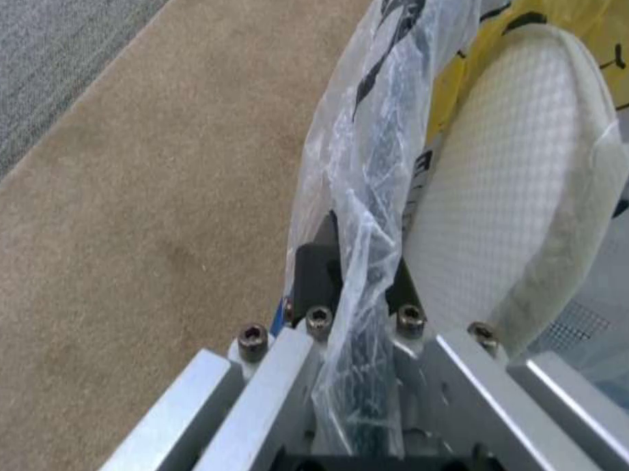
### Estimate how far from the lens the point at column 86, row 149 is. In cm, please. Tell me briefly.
47.2 cm or so.

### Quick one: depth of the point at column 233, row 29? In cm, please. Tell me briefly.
Estimated at 58.4 cm.

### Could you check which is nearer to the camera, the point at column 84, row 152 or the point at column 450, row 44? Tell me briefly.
Going with the point at column 450, row 44.

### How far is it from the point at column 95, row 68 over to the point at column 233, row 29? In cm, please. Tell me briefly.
It comes to 22.4 cm.

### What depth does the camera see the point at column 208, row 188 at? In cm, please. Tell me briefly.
Roughly 47.5 cm.

